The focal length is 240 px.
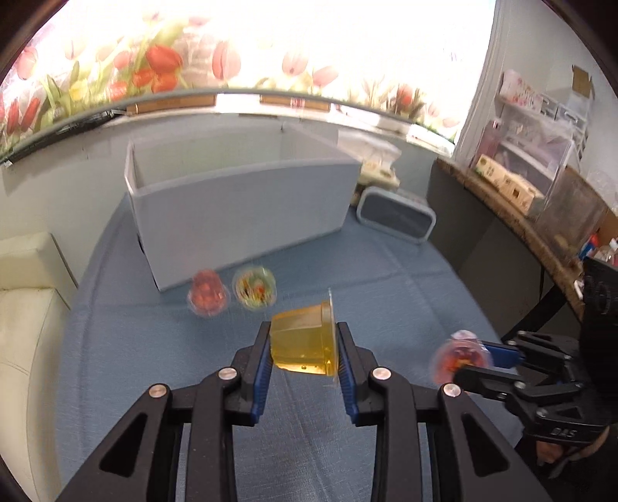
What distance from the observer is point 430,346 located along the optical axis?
0.24 meters

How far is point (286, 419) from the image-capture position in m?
0.17

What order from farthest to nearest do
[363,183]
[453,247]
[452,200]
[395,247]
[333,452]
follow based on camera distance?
[453,247]
[452,200]
[363,183]
[395,247]
[333,452]

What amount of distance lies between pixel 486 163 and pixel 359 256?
0.67 m

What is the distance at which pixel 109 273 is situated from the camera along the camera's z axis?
222 mm

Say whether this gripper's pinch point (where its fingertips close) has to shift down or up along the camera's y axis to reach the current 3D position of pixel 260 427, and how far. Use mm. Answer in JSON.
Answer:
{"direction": "down", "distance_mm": 94}

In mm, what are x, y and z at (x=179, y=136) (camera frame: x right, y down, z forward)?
(-197, -203, 291)

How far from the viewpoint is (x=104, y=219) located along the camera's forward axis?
45.9 centimetres

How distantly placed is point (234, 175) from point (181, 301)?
0.461 feet

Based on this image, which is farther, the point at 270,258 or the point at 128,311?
the point at 270,258

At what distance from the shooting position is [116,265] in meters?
0.23

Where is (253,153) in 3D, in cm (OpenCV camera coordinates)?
(-9.7, -21.0, 39.7)

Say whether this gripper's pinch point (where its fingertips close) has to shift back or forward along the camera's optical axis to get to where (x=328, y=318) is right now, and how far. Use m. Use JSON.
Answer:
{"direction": "back", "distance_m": 0.027}

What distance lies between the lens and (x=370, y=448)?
0.508 feet

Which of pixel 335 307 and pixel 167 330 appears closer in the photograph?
pixel 167 330

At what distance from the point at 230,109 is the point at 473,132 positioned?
2.534 feet

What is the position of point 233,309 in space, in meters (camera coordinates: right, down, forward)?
(-0.075, 0.043, 0.234)

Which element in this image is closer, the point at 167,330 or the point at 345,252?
the point at 167,330

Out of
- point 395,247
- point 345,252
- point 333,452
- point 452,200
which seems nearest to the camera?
point 333,452

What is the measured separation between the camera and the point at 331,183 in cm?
28.9

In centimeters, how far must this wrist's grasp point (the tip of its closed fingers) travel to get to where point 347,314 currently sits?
13.6

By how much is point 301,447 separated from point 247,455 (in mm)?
43

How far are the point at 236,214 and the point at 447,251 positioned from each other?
1.12 metres

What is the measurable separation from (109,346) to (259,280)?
0.17m

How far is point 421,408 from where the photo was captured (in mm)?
64

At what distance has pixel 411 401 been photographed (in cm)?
6.5

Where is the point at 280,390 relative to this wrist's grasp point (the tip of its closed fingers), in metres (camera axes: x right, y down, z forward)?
(-0.021, 0.071, 0.054)
